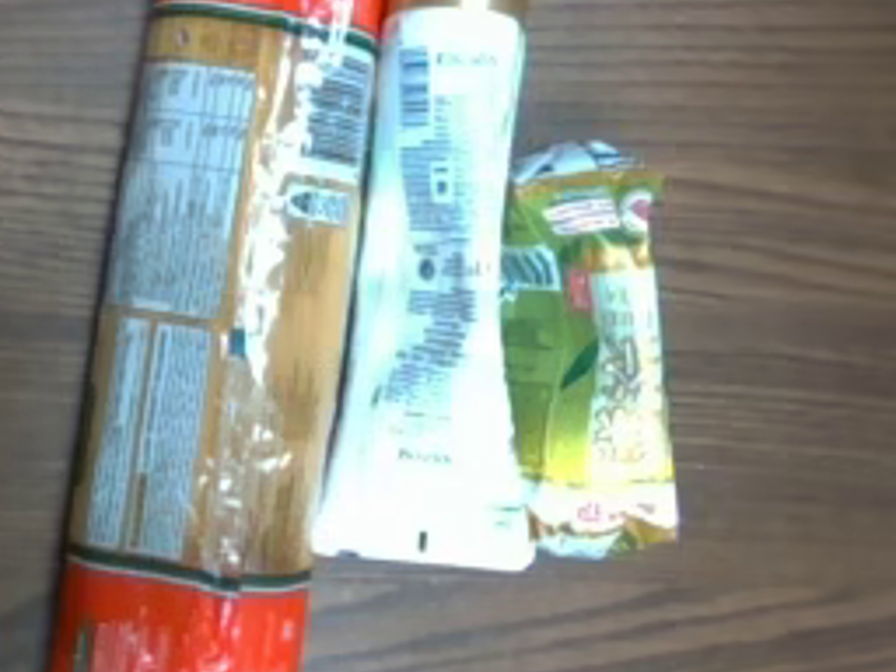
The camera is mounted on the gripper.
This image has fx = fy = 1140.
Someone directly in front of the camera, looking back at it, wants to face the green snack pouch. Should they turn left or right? left
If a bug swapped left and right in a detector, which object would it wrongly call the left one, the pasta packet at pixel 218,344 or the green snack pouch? the green snack pouch
